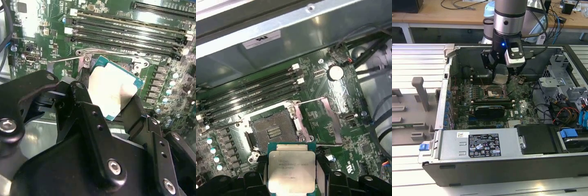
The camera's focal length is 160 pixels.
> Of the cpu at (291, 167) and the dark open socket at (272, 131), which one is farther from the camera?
The dark open socket.
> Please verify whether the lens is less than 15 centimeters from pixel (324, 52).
Nope.
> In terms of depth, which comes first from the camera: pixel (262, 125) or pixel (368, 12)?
Pixel (368, 12).
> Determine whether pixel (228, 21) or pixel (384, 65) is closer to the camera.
Pixel (228, 21).
